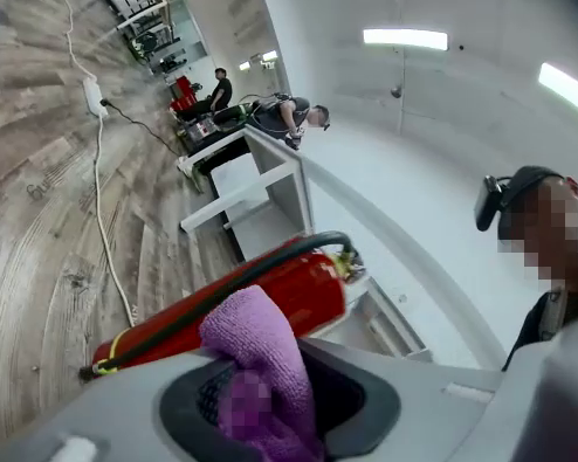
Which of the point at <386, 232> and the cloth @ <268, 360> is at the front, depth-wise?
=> The cloth @ <268, 360> is closest.
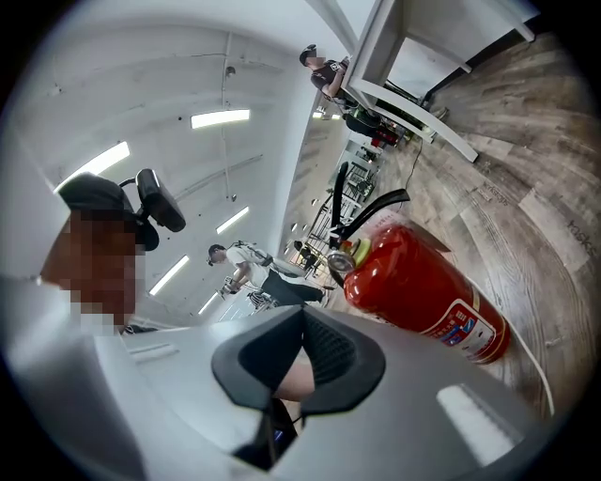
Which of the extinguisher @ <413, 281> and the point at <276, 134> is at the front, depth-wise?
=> The extinguisher @ <413, 281> is closest.
